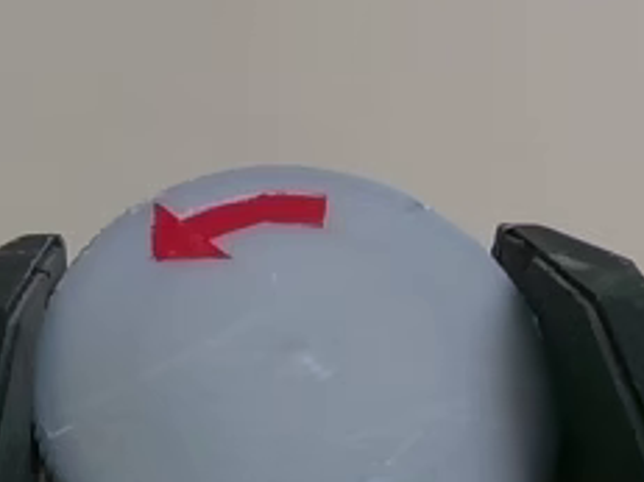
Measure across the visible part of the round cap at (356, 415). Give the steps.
Real size ≈ 4.7 cm
Edge pixels: (37, 415), (547, 415)
Size in pixels = 547 − 37 = 510 px
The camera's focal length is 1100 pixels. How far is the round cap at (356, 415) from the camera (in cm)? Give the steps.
Distance from the camera = focal length × real size / size in pixels = 1100 × 4.7 / 510 = 10.1 cm
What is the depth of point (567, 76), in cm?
22.6
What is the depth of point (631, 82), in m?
0.225
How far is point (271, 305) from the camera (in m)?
0.106
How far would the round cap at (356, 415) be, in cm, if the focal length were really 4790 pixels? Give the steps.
Distance from the camera = focal length × real size / size in pixels = 4790 × 4.7 / 510 = 44.1 cm
